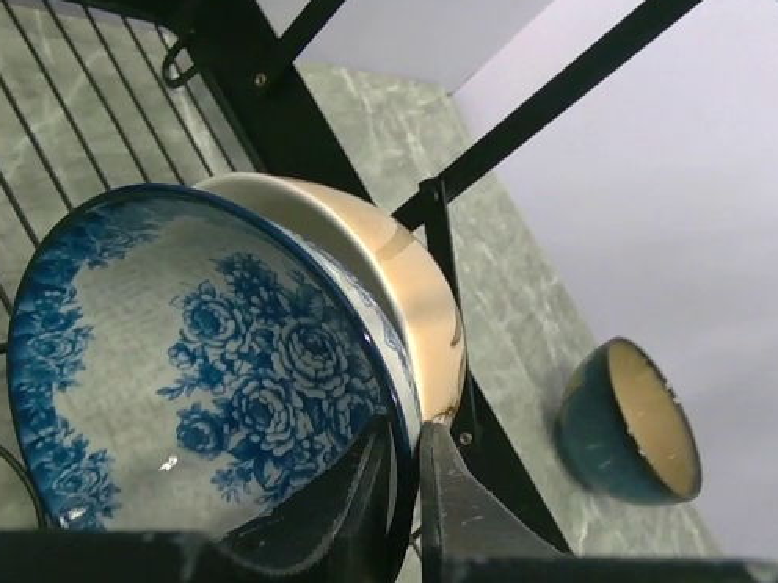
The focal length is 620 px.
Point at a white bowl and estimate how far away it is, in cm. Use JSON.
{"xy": [366, 240], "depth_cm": 16.7}
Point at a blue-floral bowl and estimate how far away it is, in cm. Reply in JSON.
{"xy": [199, 359], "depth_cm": 17.3}
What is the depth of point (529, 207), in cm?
61.9
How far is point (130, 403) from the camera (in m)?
0.172
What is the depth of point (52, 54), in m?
0.269
